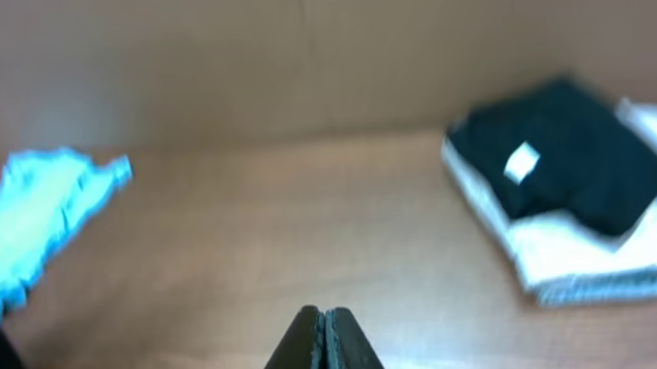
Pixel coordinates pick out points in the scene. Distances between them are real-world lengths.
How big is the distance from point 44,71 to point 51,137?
0.20 metres

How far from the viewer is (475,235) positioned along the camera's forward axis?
0.65 metres

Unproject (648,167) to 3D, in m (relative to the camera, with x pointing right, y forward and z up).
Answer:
(0.366, 0.508, 0.020)

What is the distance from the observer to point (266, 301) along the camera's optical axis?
648 millimetres

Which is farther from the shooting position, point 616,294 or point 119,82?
point 119,82

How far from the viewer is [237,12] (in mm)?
566

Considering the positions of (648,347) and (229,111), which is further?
(229,111)

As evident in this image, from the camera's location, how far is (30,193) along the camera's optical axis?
0.83 metres

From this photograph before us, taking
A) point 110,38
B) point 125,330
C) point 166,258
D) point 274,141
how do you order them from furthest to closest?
point 274,141
point 166,258
point 125,330
point 110,38

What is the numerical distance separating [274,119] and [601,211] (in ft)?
1.63

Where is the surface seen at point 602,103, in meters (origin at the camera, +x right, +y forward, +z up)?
(0.354, 0.569, 0.105)

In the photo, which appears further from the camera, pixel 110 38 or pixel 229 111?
pixel 229 111

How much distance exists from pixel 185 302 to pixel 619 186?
59.2 cm

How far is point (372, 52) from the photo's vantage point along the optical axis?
0.63 metres

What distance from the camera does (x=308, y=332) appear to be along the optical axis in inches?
3.10

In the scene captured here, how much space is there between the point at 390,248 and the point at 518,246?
7.17 inches

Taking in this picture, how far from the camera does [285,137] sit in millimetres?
806

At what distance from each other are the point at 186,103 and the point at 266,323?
37.0 cm

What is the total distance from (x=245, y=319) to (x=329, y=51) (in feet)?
1.32

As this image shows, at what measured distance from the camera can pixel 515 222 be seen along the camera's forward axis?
1.827 ft

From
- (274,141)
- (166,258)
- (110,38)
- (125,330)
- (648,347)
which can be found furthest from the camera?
(274,141)

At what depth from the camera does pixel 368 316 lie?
2.003 ft

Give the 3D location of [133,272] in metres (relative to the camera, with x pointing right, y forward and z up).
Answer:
(-0.313, 0.713, -0.141)
